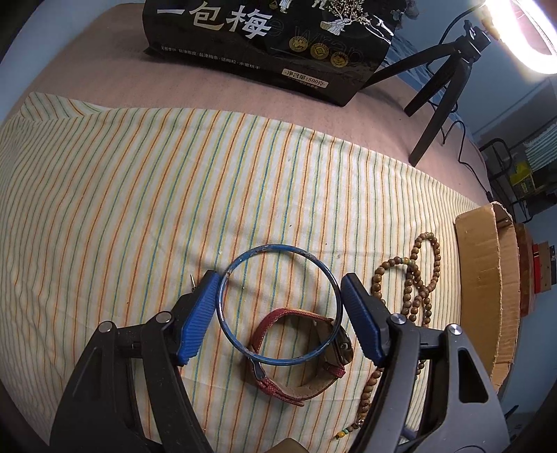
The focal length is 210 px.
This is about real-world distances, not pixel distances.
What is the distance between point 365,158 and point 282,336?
15.9cm

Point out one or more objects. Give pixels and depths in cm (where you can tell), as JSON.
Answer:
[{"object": "striped cloth", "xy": [139, 195], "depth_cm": 11.1}, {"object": "red watch", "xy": [301, 352]}]

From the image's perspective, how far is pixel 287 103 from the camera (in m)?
0.177

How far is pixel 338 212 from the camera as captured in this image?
0.151m

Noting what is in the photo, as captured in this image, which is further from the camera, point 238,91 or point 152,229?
point 238,91

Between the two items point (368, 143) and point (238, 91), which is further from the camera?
point (368, 143)

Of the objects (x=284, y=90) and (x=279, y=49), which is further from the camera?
(x=284, y=90)

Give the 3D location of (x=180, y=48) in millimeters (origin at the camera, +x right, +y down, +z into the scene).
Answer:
(-94, -165, 140)

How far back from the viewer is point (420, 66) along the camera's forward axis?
1.832ft

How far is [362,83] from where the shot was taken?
169 millimetres

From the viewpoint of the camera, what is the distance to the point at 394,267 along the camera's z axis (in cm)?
15.3

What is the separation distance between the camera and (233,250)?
0.121 m

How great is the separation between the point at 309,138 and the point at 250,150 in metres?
0.052

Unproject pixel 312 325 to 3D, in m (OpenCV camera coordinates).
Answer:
(0.021, 0.065, 0.120)

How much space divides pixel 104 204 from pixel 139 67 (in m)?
0.151

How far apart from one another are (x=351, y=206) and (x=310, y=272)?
6.1 centimetres

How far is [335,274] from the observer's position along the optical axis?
0.136 meters

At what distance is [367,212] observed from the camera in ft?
0.524
